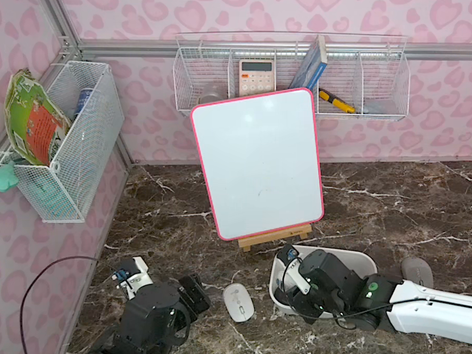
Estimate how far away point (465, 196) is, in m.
1.141
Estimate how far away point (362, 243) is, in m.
1.038
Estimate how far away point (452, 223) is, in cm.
108.2
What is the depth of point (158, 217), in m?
1.108
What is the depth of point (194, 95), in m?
1.017
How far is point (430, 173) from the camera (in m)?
1.196
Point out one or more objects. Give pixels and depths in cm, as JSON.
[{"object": "pink framed whiteboard", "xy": [255, 183], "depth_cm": 95.6}, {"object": "green red snack bag", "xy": [35, 123], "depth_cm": 75.6}, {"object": "yellow utility knife", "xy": [338, 103], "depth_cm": 99.5}, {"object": "blue book", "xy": [311, 68], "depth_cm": 89.2}, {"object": "white mesh side basket", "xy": [65, 190], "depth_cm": 74.7}]
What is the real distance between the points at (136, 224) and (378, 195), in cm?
70.1
